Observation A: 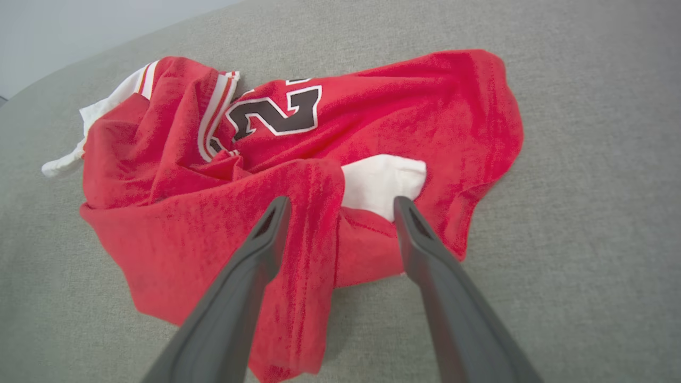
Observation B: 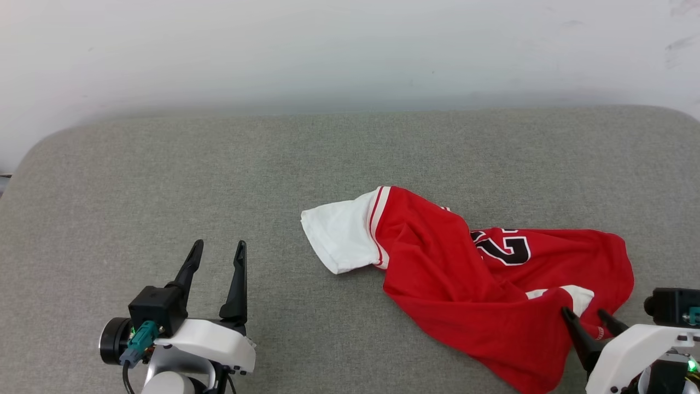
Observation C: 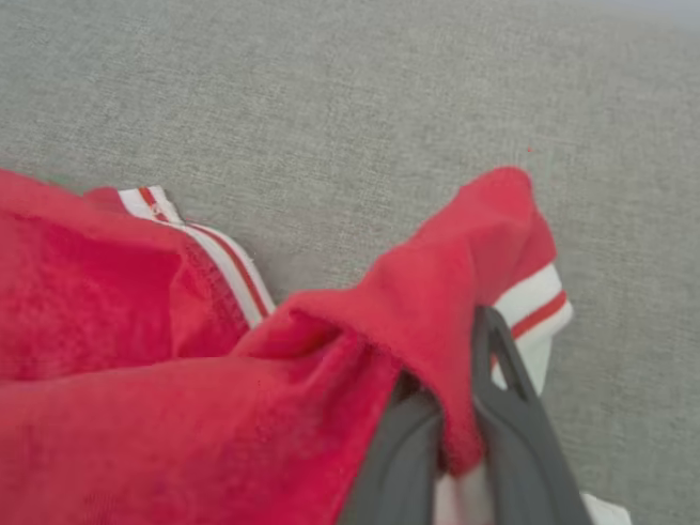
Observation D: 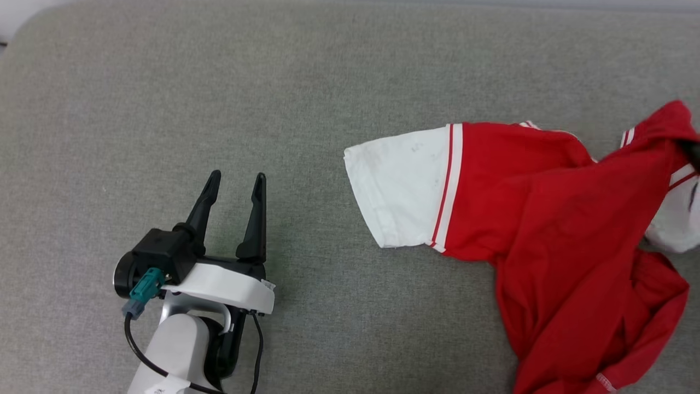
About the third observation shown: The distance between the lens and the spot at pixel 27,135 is 9.3 in.
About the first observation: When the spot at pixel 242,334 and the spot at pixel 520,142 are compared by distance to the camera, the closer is the spot at pixel 242,334.
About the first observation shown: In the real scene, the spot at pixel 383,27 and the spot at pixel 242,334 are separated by 10.5 in, point to point.
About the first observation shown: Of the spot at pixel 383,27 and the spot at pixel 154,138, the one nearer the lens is the spot at pixel 154,138.
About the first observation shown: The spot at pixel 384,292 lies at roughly 6.1 in from the camera.
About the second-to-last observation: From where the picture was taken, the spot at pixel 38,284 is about 7.7 in away.
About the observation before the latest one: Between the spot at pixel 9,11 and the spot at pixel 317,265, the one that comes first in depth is the spot at pixel 317,265.
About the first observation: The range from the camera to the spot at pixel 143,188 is 6.7 in.
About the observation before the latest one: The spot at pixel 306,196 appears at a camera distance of 8.3 in.
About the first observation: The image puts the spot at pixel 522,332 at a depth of 5.2 in.
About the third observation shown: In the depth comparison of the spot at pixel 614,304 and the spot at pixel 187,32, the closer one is the spot at pixel 614,304.
